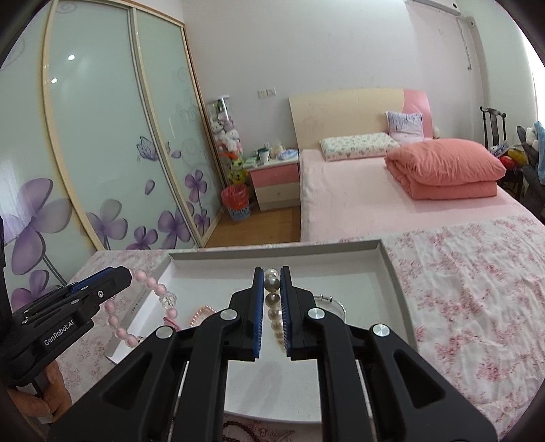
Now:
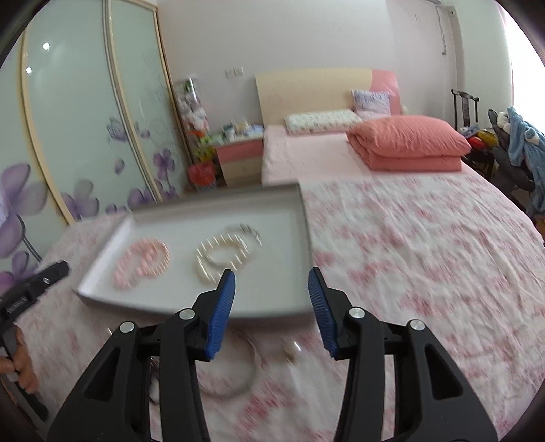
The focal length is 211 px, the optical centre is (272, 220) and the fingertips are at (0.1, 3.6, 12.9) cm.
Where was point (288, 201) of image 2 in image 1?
[367, 260]
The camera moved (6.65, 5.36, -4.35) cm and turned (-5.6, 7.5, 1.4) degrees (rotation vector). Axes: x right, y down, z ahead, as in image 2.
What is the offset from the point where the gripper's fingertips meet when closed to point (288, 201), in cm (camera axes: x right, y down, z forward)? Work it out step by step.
Match in image 1: (367, 260)
Lens distortion: too large to triangulate
Depth by eye ~ 31.5 cm
Right of the camera = (x - centre x) * depth / focal length = (288 - 272) * 31.5 / 211 = 2.4 cm
Down from the camera = (y - centre y) * depth / focal length = (201 - 220) * 31.5 / 211 = -2.8 cm
Offset = (right, down, depth) - fingertips = (2.4, -2.8, 31.5) - (0.1, 3.6, 12.9) = (2.3, -6.4, 18.6) cm
Between the fingers? no
